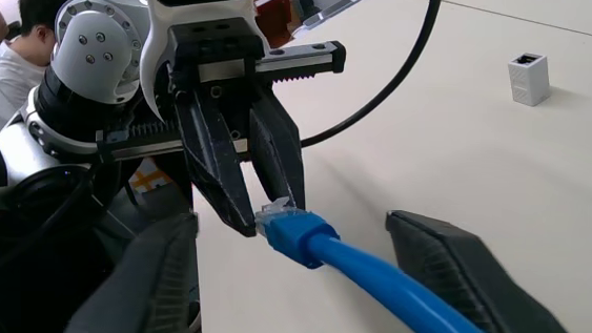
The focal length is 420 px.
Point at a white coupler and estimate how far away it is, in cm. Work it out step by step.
Position in the image: (529, 78)
Endpoints: (526, 52), (531, 105)
Size in pixels = sqrt((531 - 526)**2 + (105 - 52)**2) = 53 px
Physical size ~ 3.9 cm
Depth = focal length * physical size / size in pixels = 420 * 3.9 / 53 = 30.9 cm
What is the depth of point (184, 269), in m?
0.086
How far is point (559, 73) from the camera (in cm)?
32.7
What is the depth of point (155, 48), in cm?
17.7
